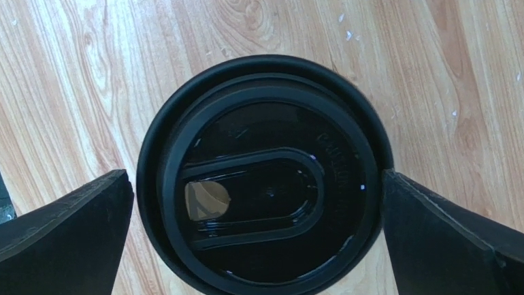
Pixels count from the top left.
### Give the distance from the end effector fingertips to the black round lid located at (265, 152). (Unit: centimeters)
Approx. 1.3cm.

